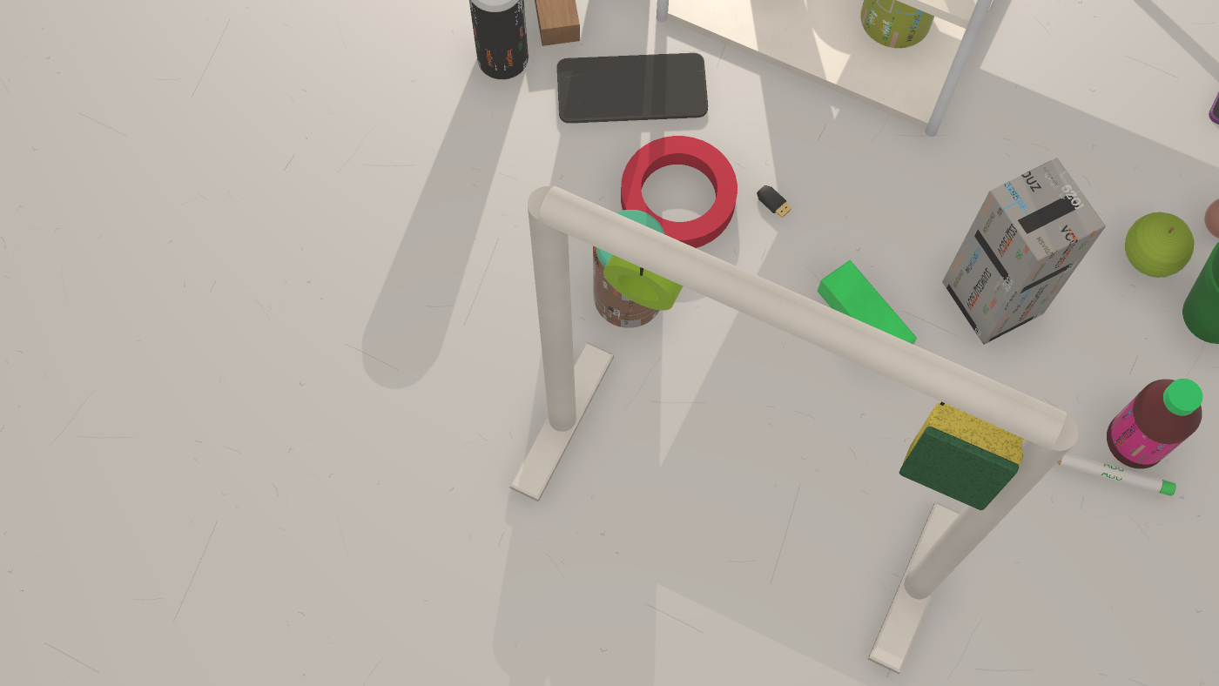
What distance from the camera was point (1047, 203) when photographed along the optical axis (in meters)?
1.331

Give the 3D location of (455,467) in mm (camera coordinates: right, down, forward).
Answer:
(-144, 117, 1452)

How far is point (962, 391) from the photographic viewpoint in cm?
97.4

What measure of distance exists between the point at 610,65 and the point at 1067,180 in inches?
19.51

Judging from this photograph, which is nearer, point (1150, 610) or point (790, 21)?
point (1150, 610)

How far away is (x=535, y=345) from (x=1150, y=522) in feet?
1.969

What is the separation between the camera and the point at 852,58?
5.246ft

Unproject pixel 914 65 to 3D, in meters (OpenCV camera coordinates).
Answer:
(0.315, -0.286, 1.596)

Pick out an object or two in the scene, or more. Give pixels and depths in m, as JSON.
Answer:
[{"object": "sponge", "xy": [962, 456], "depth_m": 1.022}]

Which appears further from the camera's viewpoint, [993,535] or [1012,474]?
[993,535]

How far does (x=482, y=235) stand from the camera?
1.538 meters

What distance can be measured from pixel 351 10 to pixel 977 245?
0.697 meters

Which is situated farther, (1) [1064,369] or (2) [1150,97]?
(2) [1150,97]

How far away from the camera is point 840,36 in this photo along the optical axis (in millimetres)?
1608

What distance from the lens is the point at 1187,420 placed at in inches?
53.47

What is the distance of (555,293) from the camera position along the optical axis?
114.3 cm

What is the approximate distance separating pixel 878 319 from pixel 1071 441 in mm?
510

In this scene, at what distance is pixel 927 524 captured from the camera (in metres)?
1.423
